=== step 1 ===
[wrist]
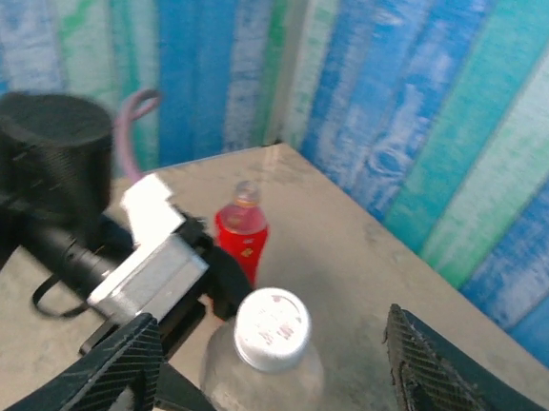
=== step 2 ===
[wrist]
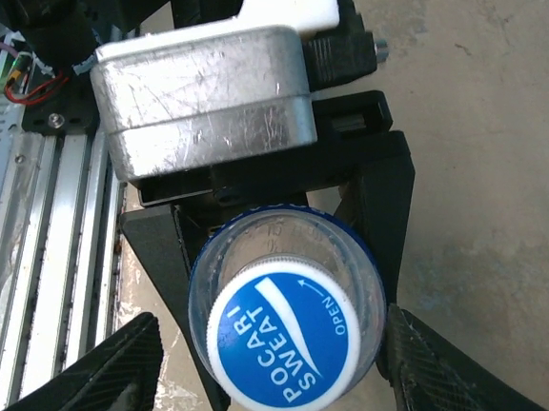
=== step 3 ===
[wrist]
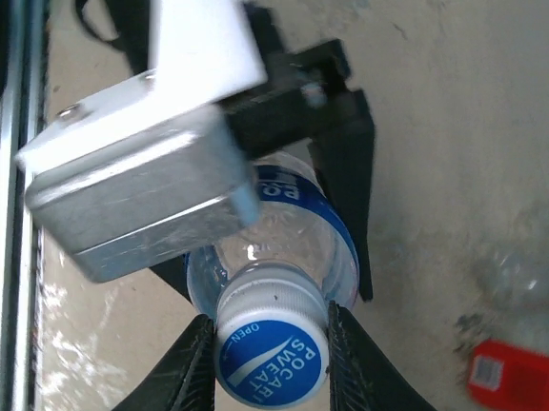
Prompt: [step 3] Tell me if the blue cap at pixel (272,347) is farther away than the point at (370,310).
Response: No

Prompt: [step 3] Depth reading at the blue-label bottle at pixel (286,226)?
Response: About 4.9 in from the camera.

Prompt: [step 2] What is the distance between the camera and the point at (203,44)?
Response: Depth: 2.6 in.

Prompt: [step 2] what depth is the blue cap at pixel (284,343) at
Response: Around 2.8 in.

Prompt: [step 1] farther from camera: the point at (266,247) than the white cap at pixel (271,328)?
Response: Yes

